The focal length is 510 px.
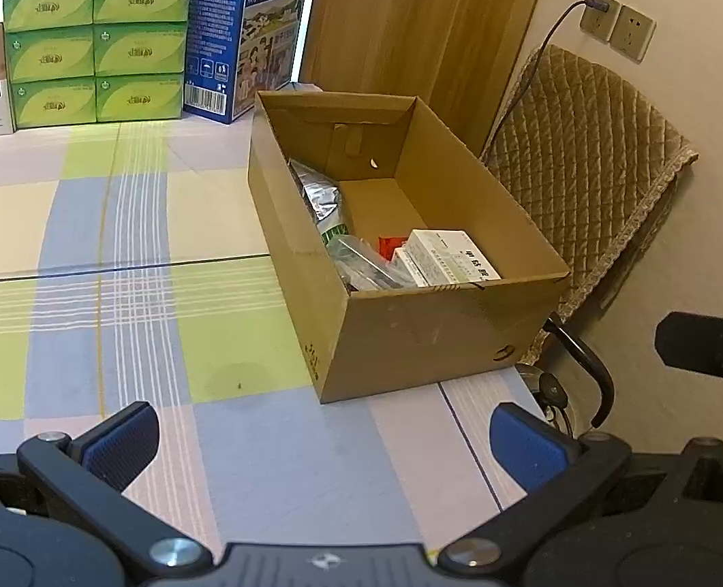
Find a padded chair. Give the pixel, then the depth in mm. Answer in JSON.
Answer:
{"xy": [587, 171], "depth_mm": 851}

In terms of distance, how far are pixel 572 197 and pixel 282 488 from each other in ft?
2.523

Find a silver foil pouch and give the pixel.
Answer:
[322,198]

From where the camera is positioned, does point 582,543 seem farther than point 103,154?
No

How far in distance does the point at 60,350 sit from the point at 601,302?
917mm

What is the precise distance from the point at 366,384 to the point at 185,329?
17.5 cm

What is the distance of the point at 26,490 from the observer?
0.075 m

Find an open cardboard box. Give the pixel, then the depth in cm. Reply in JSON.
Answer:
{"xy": [444, 333], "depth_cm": 40.9}

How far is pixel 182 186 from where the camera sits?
23.77 inches

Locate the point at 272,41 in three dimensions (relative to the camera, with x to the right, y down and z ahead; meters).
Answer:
(-0.140, -0.408, 0.744)

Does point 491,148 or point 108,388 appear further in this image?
point 491,148

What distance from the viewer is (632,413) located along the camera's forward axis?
893mm

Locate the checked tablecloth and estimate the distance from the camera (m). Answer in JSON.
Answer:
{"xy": [62, 272], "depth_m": 0.462}

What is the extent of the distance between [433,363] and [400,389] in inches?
1.67

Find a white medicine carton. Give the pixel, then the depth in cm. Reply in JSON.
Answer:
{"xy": [454, 255], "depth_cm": 51.4}

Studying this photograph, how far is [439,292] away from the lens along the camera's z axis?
36.8 centimetres

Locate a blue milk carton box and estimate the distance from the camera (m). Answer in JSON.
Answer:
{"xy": [253, 28], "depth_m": 0.663}

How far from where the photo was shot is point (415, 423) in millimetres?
436

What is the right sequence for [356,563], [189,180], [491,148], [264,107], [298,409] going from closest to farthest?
1. [356,563]
2. [298,409]
3. [264,107]
4. [189,180]
5. [491,148]

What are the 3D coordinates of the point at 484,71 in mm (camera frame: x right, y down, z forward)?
(279, -492, 1035)

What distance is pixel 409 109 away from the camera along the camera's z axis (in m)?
0.629

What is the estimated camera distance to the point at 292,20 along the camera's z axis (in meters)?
0.776

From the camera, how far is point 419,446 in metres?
0.419
